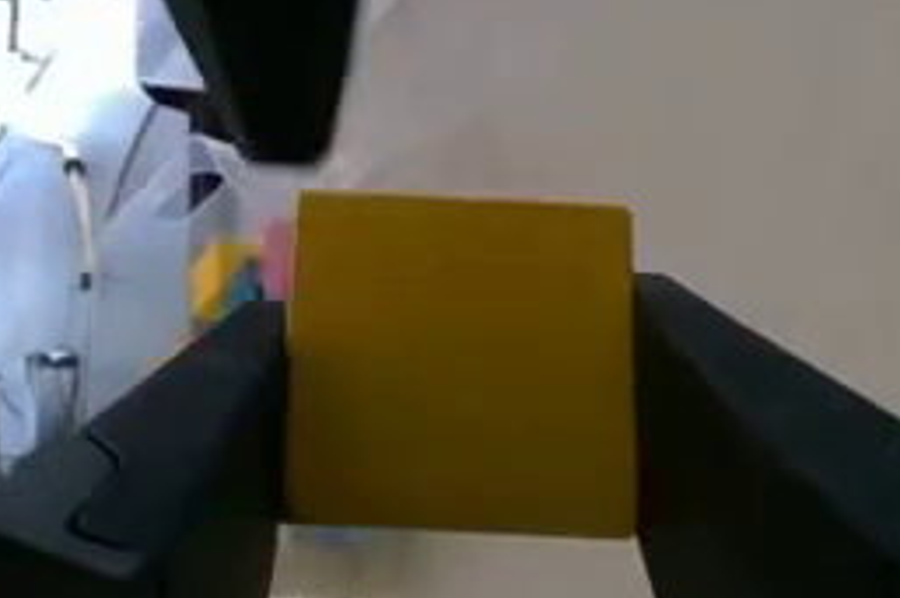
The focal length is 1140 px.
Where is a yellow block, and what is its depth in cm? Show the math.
Location: (460, 326)
Endpoints: (293, 356), (629, 373)
Span in pixels = sqrt((629 - 293)^2 + (373 - 356)^2) = 336 px
Actual span ≈ 2.8 cm
Distance = focal length * actual span / span in pixels = 1140 * 2.8 / 336 = 9.5 cm
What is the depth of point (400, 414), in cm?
9.3
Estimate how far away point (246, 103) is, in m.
0.14
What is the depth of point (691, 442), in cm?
8.7
